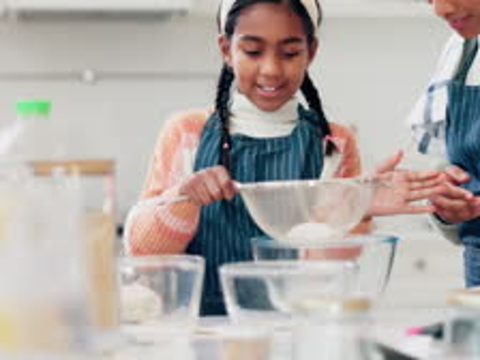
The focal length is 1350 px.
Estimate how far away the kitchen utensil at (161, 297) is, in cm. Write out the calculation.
Edge pixels: (118, 292), (201, 292)
Real size ≈ 9.5 cm
Size in pixels = 201 − 118 = 83 px
Depth = focal length × real size / size in pixels = 1350 × 9.5 / 83 = 154.5 cm
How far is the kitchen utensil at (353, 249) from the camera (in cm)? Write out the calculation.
Edge pixels: (253, 259), (394, 259)
Real size ≈ 16.8 cm
Size in pixels = 394 − 253 = 141 px
Depth = focal length × real size / size in pixels = 1350 × 16.8 / 141 = 160.9 cm
